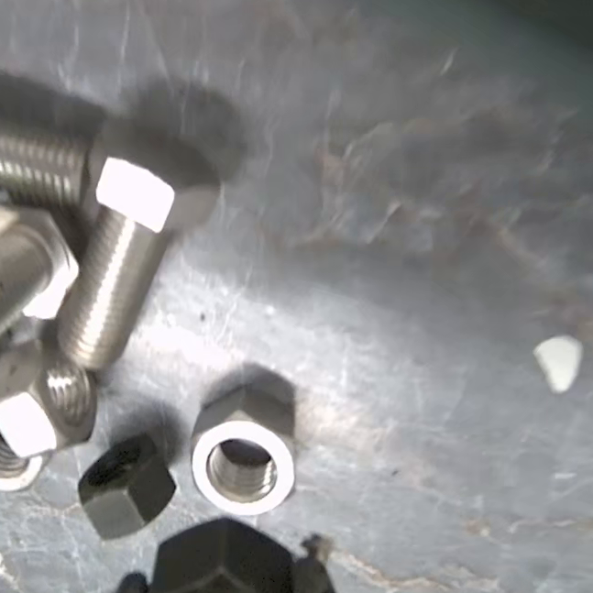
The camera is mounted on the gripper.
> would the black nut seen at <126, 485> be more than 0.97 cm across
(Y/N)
Y
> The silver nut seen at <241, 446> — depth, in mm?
Its depth is about 154 mm.
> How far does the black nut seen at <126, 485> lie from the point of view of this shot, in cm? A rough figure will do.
Roughly 14 cm from the viewpoint.
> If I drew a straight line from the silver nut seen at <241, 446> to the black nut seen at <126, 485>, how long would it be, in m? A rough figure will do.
Straight line: 0.03 m.
